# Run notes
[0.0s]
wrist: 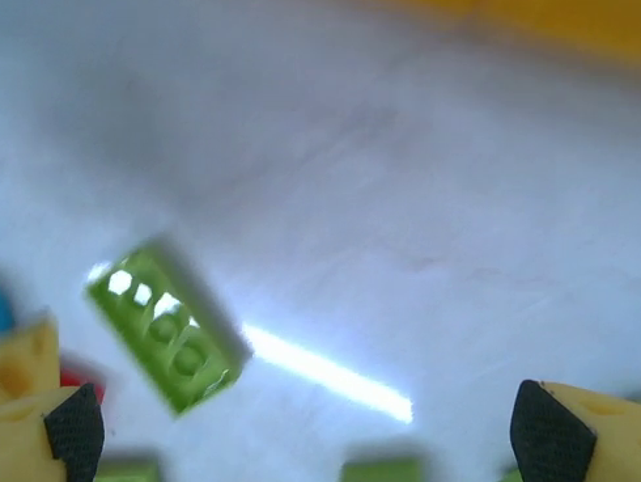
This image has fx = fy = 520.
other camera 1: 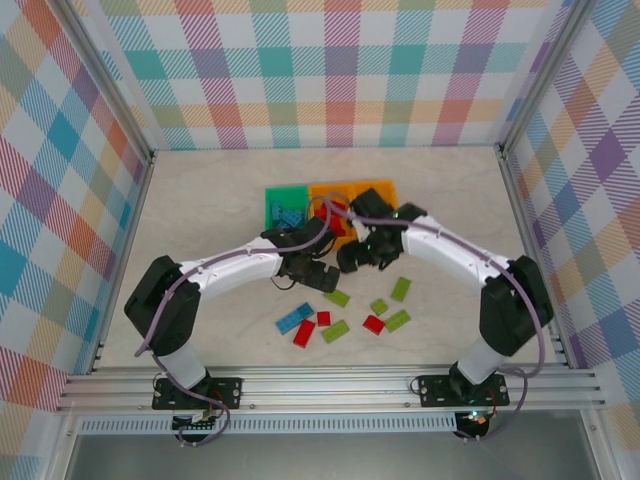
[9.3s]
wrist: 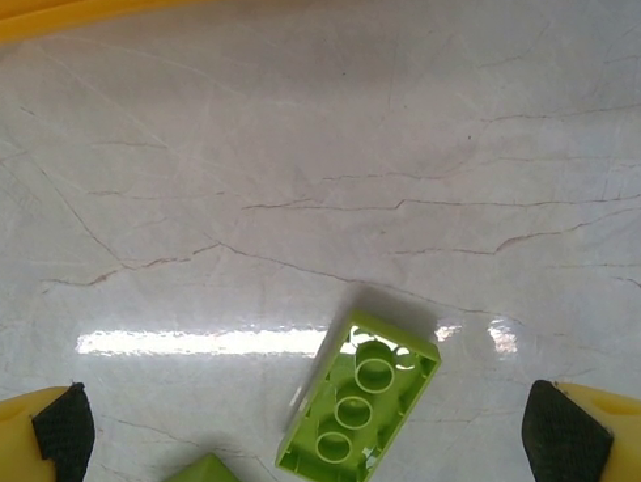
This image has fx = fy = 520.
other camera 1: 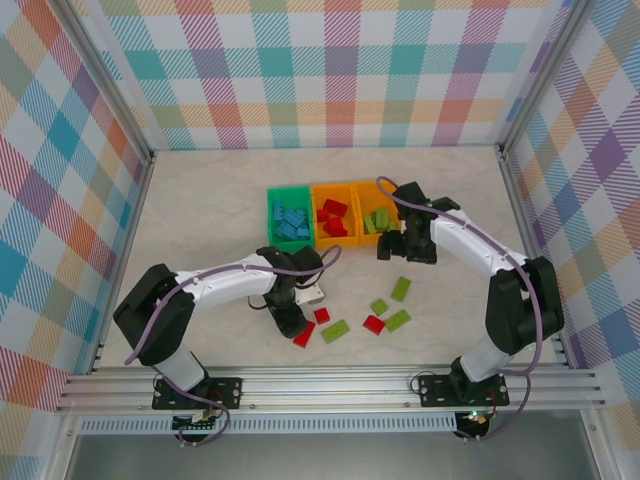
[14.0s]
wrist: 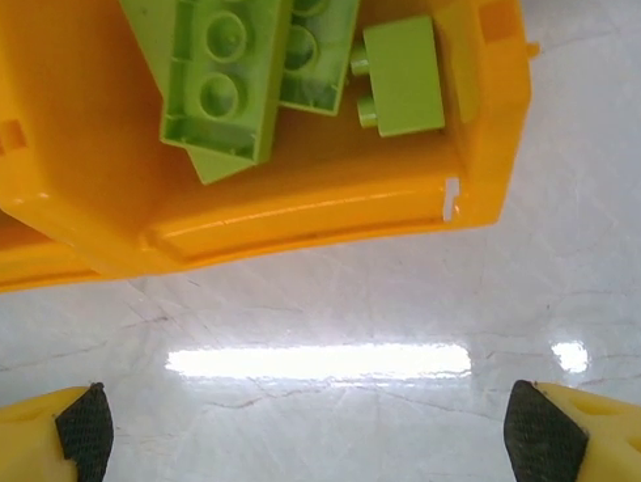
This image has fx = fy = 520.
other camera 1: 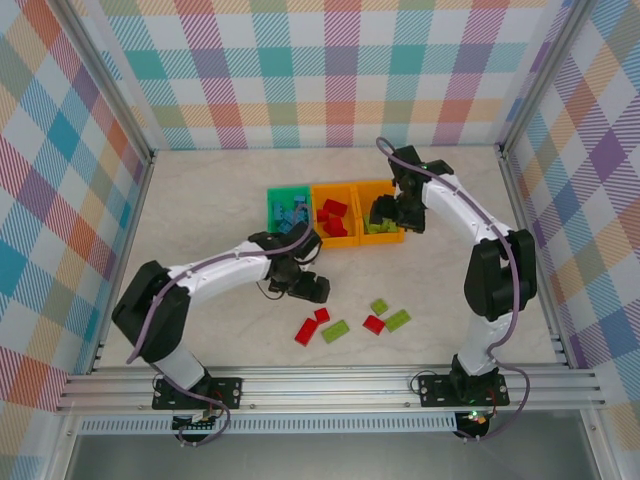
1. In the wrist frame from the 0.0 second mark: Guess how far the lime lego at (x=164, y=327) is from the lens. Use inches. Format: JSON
{"estimate_in": 7.8}
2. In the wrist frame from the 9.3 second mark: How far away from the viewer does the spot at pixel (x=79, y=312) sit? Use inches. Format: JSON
{"estimate_in": 7.3}
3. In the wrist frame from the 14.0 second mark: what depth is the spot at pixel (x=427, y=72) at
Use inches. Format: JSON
{"estimate_in": 5.7}
